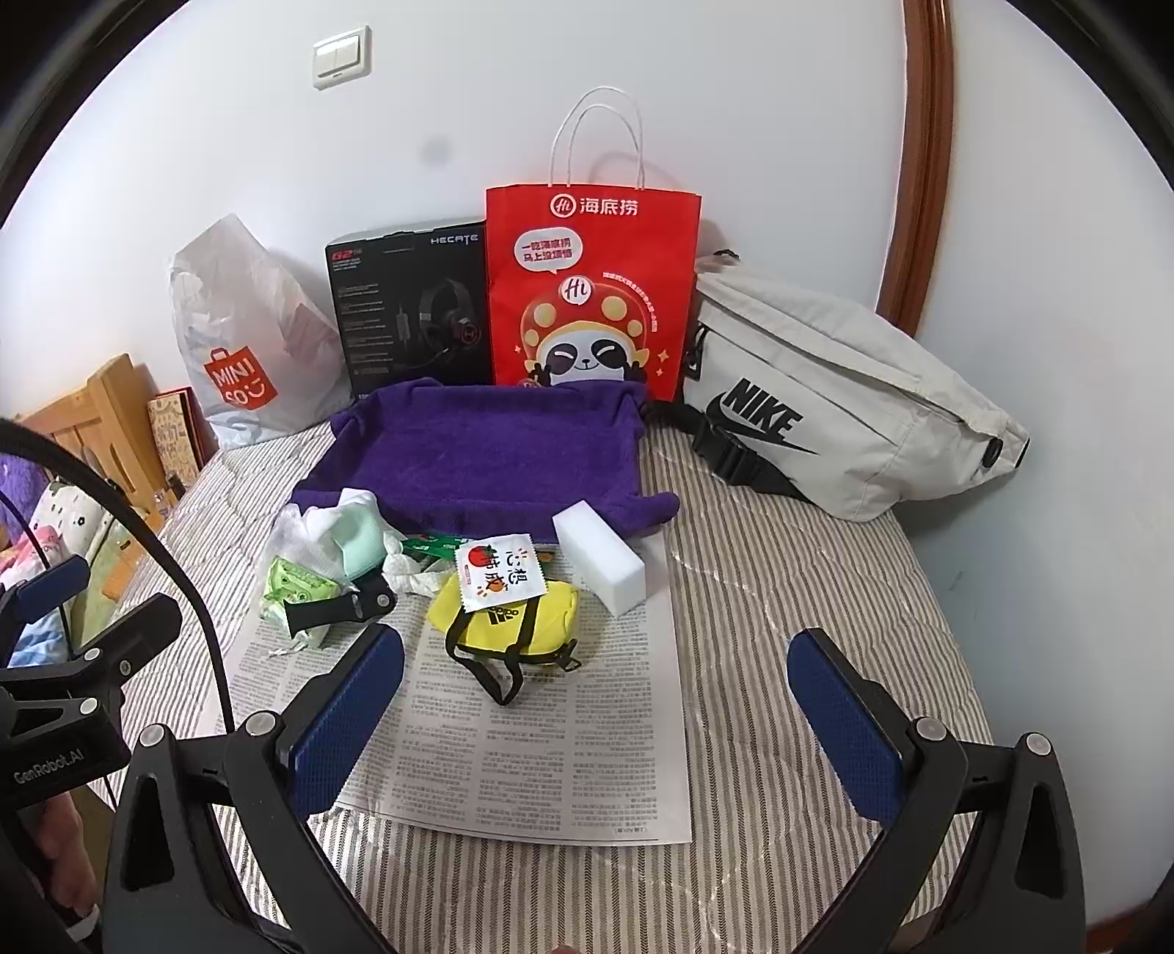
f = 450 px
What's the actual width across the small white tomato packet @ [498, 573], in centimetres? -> 6.3cm
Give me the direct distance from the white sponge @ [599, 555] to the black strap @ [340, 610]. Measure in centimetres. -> 20.7cm
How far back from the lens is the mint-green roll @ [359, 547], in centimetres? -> 33.1cm
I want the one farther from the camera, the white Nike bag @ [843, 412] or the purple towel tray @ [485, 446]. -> The purple towel tray
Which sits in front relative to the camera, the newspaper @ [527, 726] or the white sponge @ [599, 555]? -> The newspaper
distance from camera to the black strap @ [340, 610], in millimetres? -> 304mm
